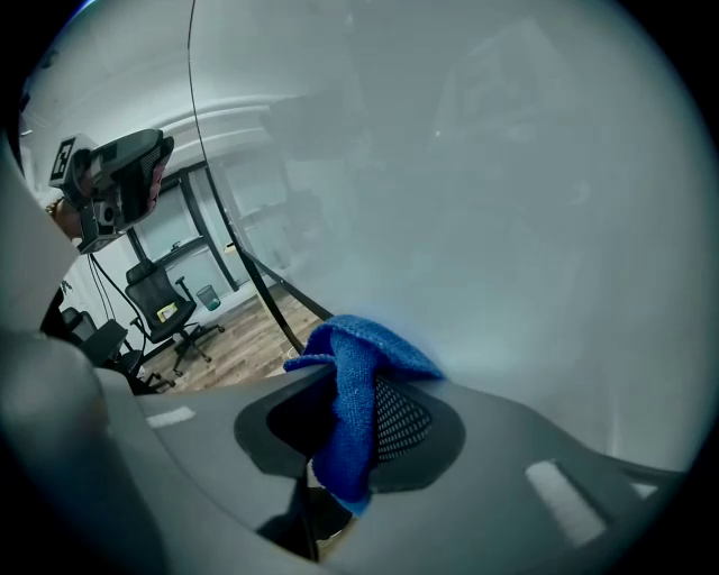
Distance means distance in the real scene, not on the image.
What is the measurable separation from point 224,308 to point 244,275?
1.670ft

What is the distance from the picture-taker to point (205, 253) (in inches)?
62.44

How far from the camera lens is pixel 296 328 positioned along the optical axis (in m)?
1.24

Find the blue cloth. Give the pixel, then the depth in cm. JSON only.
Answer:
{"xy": [354, 370], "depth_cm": 9.1}

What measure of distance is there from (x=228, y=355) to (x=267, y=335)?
385mm

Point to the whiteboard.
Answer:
[506, 169]

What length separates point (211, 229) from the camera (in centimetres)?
157.9

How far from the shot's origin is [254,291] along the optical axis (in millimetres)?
1887

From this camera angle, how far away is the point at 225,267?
1786mm

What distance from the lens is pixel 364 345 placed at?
0.317ft

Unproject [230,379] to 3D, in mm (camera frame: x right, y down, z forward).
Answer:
(-898, 653, 943)

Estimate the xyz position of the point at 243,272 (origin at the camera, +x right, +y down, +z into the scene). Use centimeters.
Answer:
(-151.2, -18.2, 198.0)

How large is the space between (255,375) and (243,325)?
66.8 cm

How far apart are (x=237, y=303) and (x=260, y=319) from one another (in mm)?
606

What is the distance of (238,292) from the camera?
6.236 ft

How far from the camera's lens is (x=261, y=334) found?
4.161 feet
